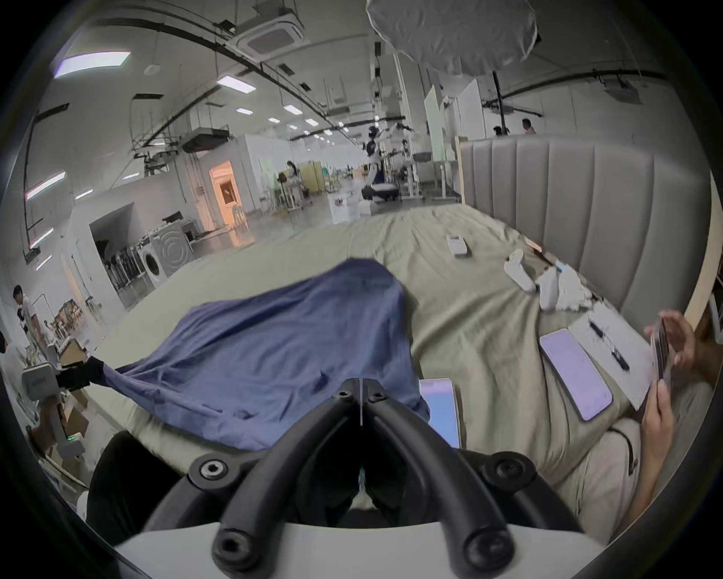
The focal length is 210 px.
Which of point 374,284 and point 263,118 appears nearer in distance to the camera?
point 374,284

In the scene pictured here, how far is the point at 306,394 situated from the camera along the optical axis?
278 mm

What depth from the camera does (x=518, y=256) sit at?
0.413 metres

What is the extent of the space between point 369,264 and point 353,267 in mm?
43

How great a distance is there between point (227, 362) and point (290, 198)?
6.373 metres

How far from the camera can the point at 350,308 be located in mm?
440

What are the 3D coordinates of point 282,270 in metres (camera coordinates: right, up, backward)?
(-0.270, 0.065, -0.691)

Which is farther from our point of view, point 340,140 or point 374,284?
point 340,140

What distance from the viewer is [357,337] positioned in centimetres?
36.8

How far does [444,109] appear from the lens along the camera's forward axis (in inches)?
111.81

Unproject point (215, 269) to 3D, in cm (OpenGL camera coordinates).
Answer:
(-70.8, 9.7, -88.1)

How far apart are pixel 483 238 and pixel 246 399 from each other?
0.757m

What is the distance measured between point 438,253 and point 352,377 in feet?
1.442

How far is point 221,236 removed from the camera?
4.996 m

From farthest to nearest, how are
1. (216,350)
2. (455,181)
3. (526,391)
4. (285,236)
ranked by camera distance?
(455,181)
(285,236)
(216,350)
(526,391)

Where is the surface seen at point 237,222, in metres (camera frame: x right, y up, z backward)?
(-3.863, 2.073, -5.691)

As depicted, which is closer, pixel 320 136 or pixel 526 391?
pixel 526 391

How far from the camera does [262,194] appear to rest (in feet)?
20.310

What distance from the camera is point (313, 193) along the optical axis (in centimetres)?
664.4

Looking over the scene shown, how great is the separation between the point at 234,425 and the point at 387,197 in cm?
410.4

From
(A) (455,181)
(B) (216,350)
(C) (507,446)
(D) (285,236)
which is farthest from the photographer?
(A) (455,181)

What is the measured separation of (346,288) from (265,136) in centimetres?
831.1

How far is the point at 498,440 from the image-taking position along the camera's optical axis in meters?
0.174
